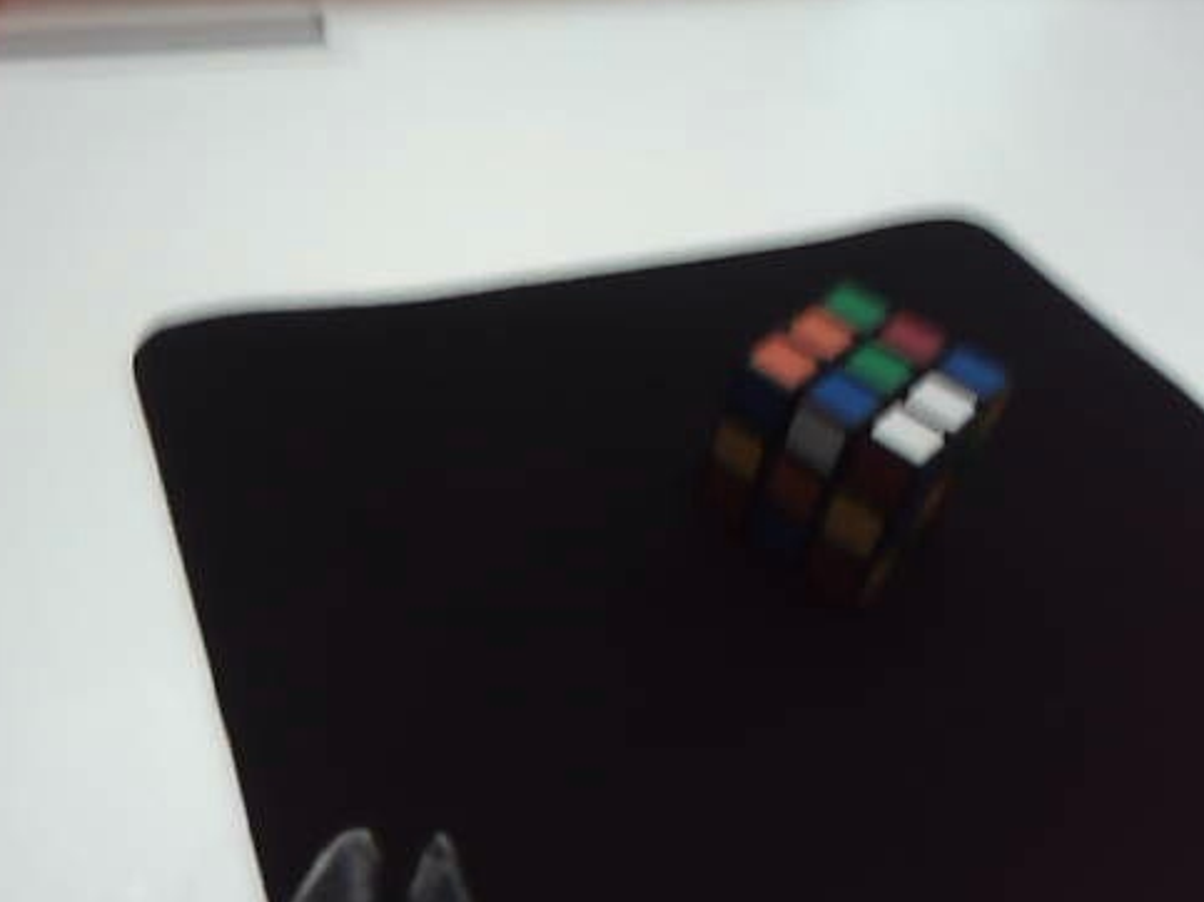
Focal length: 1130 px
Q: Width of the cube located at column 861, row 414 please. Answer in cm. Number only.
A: 7.1
